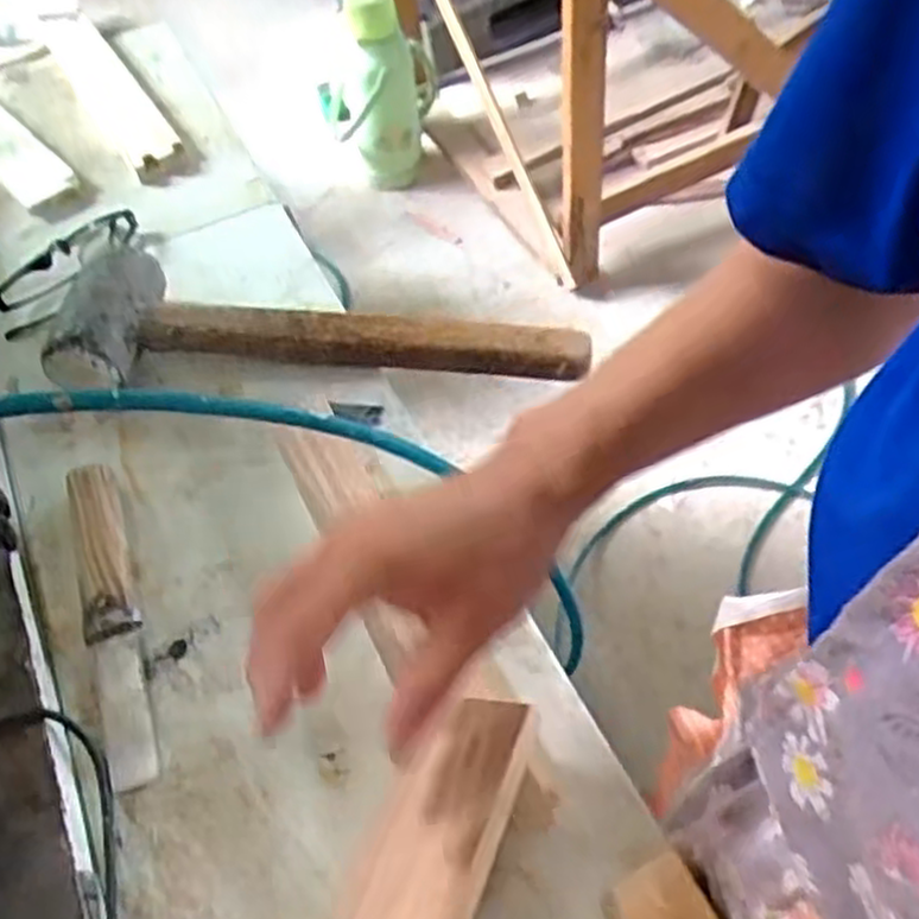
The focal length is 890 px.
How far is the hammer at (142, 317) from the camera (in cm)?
58.2
